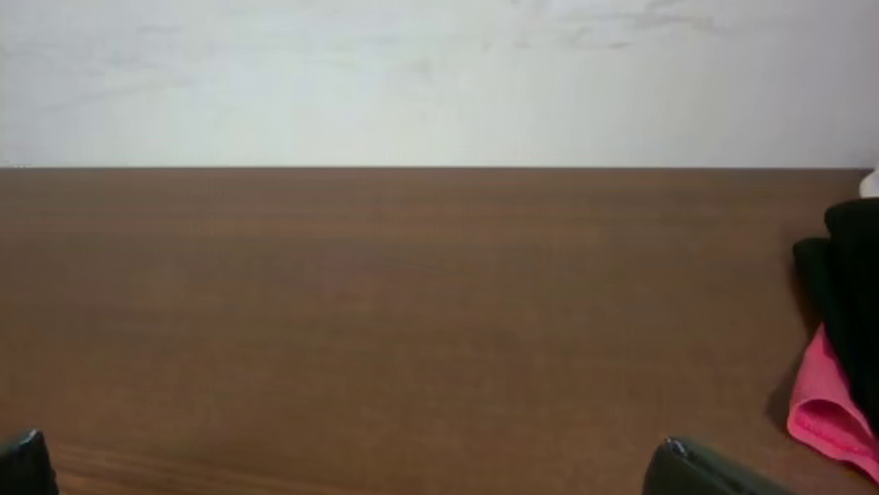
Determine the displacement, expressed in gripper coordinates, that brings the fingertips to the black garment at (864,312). 10.2 in right, 3.8 in down and 7.9 in forward
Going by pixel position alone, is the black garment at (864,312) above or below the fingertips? above
